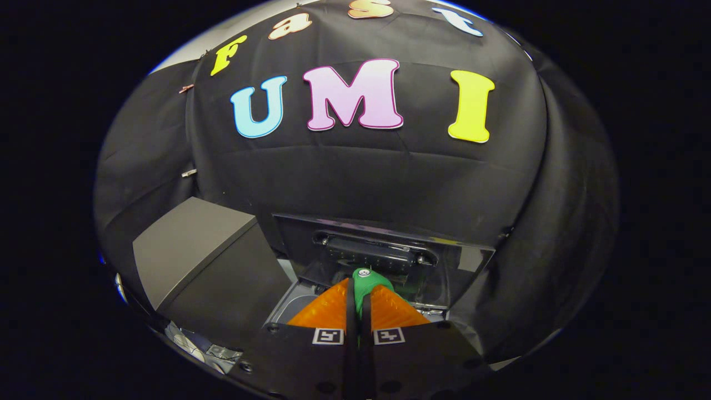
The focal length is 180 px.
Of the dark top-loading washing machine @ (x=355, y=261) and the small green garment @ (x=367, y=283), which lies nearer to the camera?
The small green garment is closer.
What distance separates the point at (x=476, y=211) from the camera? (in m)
About 0.695 m.
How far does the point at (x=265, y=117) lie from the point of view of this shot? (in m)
The depth is 0.653 m.
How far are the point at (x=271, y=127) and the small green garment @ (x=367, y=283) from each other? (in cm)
The distance is about 83.8 cm.
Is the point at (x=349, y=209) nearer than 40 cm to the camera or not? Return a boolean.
False
